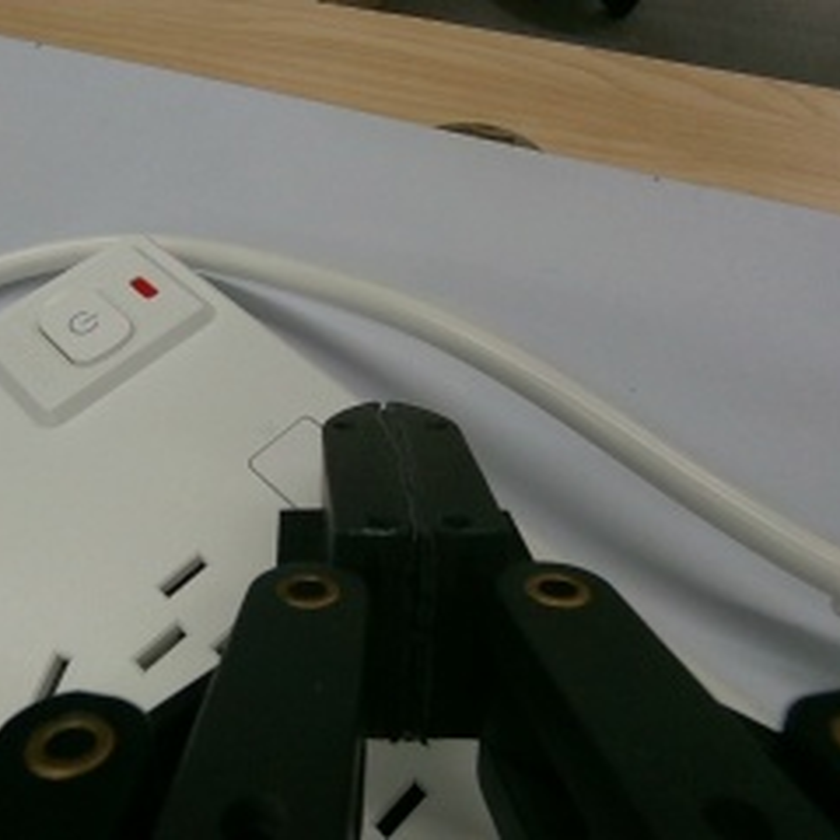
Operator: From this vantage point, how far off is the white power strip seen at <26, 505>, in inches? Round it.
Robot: 5 inches
